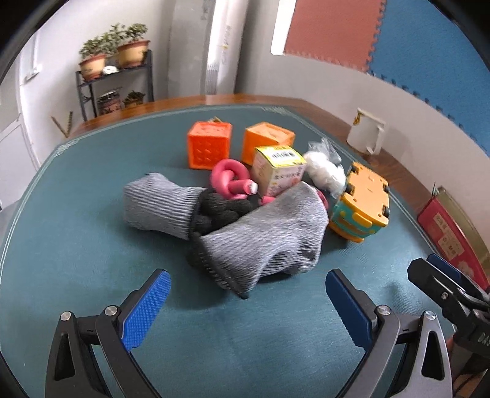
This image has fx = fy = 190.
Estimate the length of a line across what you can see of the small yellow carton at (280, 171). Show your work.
Physical size ≈ 6.3 cm
Edge pixels: (251, 171), (304, 171)
Size in pixels = 304 - 251 = 53 px
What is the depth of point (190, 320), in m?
0.12
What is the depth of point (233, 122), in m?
0.39
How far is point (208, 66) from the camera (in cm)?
90.5
